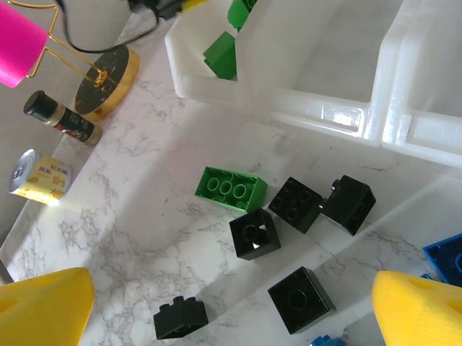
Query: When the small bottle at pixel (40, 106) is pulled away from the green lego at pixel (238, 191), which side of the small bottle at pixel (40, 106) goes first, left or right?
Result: Left
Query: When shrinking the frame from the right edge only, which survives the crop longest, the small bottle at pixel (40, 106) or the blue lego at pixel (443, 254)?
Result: The small bottle
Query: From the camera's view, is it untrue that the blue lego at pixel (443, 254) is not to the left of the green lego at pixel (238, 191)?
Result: No
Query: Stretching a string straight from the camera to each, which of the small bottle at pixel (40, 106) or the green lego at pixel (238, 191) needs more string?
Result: The small bottle
